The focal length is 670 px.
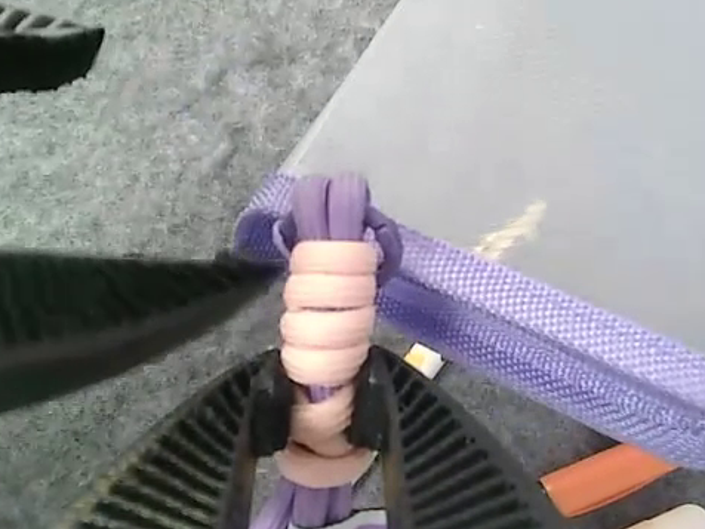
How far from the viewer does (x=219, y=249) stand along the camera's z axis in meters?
0.227

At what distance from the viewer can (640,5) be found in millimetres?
244

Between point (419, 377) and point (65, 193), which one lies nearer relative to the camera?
point (419, 377)

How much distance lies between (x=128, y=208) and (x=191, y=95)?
0.048m

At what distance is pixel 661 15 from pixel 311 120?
134 millimetres

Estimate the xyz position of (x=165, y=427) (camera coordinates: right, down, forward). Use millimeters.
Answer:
(-28, 25, 103)

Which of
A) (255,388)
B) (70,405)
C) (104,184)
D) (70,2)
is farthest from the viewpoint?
(70,2)

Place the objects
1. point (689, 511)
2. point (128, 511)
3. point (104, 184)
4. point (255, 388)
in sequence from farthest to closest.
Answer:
point (104, 184) > point (689, 511) > point (255, 388) > point (128, 511)

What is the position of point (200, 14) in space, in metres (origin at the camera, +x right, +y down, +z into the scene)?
(-0.058, -0.096, 0.259)

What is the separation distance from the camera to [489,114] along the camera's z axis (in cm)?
23.4

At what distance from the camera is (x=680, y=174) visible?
222 mm

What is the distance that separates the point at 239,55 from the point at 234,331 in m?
0.105

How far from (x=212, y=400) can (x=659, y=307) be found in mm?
154

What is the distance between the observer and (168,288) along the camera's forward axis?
0.119m

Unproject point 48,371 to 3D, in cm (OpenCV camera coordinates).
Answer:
(-4.5, 1.6, 10.1)

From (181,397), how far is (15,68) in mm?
113

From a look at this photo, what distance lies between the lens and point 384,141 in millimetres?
235

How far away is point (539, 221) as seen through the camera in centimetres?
22.0

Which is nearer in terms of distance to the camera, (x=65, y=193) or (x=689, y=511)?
(x=689, y=511)

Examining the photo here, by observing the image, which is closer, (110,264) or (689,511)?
(110,264)

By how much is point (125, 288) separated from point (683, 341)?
168 mm

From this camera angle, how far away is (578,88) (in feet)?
0.772

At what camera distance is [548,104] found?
0.234 metres
